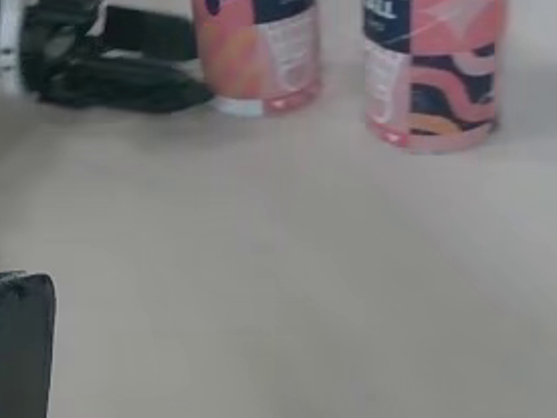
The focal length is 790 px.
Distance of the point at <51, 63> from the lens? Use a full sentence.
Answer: The range from the camera to the point at <51, 63> is 41.4 cm.
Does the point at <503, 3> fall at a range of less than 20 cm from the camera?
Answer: No
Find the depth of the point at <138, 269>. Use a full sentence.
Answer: Seen from the camera, the point at <138, 269> lies at a depth of 32.8 cm.
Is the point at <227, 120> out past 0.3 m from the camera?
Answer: Yes
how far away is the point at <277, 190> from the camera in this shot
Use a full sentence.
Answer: In camera coordinates, the point at <277, 190> has a depth of 36.5 cm.
